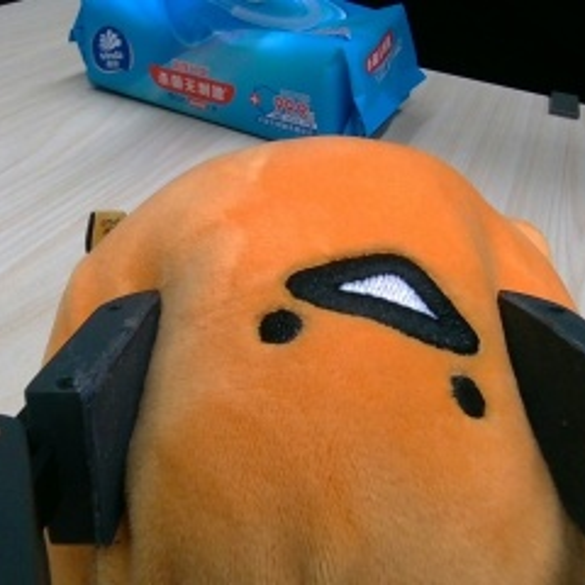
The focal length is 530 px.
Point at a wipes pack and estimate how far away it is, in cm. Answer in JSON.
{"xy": [281, 67], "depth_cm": 29.0}
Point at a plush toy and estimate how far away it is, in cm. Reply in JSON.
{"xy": [335, 457], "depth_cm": 7.0}
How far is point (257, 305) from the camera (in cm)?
8.4
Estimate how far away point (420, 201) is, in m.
0.099
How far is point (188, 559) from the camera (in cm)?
7.0
